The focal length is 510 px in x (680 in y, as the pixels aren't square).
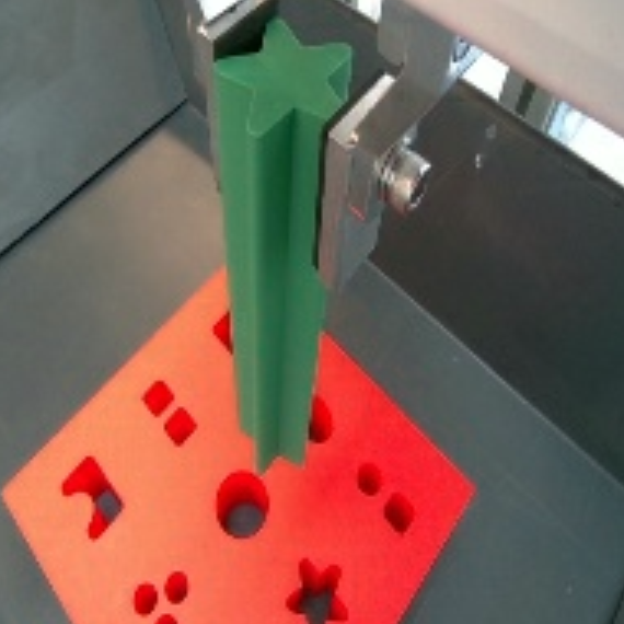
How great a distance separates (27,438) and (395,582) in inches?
11.55

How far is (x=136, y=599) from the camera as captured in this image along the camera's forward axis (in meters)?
0.309

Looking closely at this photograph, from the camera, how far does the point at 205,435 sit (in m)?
0.355

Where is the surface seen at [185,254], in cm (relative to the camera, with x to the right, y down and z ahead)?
(-12.2, -4.2, 48.5)

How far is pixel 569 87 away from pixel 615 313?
0.354m

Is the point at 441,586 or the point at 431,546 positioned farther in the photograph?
the point at 441,586

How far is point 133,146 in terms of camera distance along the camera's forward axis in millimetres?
544

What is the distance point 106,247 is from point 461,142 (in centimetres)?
32.7

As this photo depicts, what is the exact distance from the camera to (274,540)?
0.328 m

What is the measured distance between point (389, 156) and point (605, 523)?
1.276 feet

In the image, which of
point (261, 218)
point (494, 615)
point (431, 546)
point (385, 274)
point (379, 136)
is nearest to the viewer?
point (379, 136)

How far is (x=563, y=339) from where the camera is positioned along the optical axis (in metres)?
0.409

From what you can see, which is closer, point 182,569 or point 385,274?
point 182,569

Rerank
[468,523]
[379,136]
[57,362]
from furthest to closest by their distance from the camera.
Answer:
[57,362] → [468,523] → [379,136]

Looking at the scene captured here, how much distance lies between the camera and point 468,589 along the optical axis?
14.78 inches

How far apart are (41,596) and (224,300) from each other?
0.209 meters

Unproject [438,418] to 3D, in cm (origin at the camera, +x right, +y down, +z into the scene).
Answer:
(10.3, 6.6, 43.2)

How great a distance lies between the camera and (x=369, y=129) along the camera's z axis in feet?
0.357

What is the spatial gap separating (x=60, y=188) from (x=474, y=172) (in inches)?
15.31

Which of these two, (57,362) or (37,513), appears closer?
(37,513)

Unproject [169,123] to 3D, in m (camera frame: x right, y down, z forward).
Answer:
(-0.161, -0.160, 0.563)

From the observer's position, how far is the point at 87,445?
0.343 m

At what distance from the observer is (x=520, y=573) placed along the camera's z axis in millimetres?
384
